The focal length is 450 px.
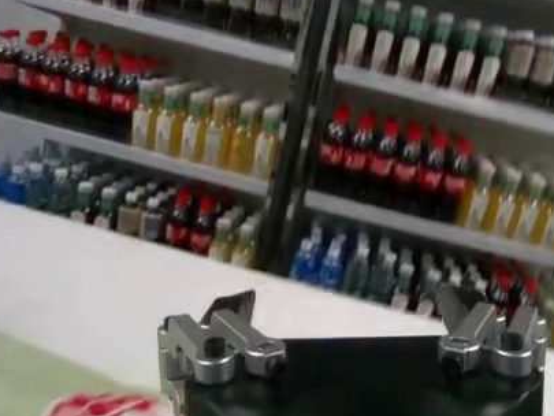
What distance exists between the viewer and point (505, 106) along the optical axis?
113.1 cm

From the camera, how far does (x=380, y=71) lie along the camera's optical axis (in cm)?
122.6

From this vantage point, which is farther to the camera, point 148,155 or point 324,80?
point 148,155

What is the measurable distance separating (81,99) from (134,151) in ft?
0.723

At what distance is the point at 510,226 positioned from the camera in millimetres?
1203

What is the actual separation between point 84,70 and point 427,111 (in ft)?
3.439

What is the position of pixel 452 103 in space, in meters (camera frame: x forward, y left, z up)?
(1.158, -0.469, 0.280)

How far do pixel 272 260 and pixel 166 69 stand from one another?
74.9cm

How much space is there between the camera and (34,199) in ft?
4.798

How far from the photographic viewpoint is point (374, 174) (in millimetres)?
1263

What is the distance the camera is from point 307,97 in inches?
44.99

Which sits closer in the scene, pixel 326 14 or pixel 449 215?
pixel 326 14

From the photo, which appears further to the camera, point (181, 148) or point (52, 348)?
point (181, 148)

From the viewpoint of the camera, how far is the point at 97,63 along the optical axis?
4.494ft

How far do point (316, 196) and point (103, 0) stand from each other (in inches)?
32.03

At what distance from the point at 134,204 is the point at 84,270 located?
92.0cm

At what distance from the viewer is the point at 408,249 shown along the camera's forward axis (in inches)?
56.60

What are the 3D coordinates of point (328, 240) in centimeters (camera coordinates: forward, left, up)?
(143.2, -16.8, -10.2)

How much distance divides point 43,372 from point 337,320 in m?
0.283

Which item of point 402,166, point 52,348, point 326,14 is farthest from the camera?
point 402,166

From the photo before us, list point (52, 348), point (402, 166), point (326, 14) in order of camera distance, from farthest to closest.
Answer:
point (402, 166) > point (326, 14) > point (52, 348)

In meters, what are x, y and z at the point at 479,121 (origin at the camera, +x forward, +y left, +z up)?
(1.428, -0.673, 0.289)

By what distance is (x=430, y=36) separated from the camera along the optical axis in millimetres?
1189
